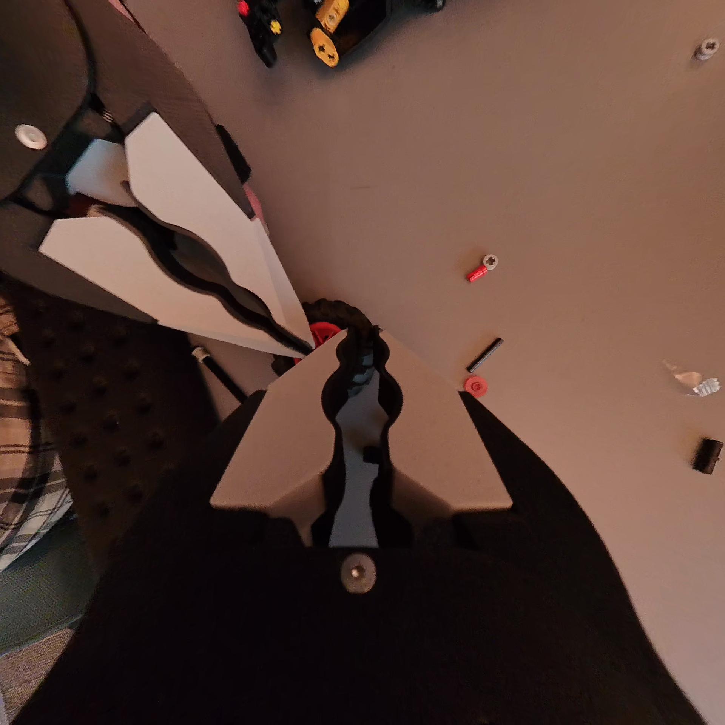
[request] Estimate depth: the spot at x=478, y=496. A rough figure will do. Tell me briefly.
[reply] Depth: 7 centimeters.
[request] is the spot at x=681, y=93 behind the spot at x=480, y=519 depth-wise
Yes or no?
[reply] yes
[request] The spot at x=80, y=540 or the spot at x=331, y=253: which one is farther away from the camera? Tell me briefly.
[reply] I'd go with the spot at x=80, y=540.
[request] the depth at the spot at x=574, y=480? A rough figure will do. Tell me briefly.
[reply] 15 centimeters or so.
[request] Checking: how far is the spot at x=268, y=369 from my camera right now? A rough figure will do. Tell me briefly.
[reply] The camera is 18 centimeters from the spot at x=268, y=369.
[request] Next, the distance between the spot at x=331, y=253 and the spot at x=268, y=369. A rough figure will do. Tell me briefly.
[reply] I'd say 8 centimeters.
